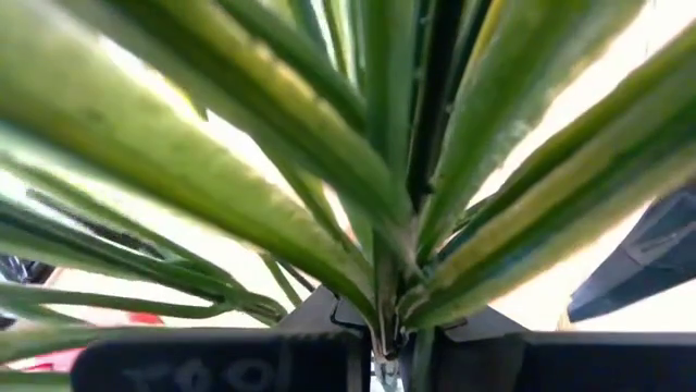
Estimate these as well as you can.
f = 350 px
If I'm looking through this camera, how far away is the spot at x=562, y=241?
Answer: 6.5 centimeters
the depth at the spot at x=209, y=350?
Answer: 3.5 centimeters
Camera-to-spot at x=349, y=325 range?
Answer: 6.5 centimeters
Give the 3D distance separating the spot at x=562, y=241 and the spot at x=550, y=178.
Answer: 1.2 centimeters
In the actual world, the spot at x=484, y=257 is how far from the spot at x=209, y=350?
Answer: 5.5 centimeters
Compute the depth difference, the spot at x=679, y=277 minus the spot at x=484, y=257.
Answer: 6.0 centimeters
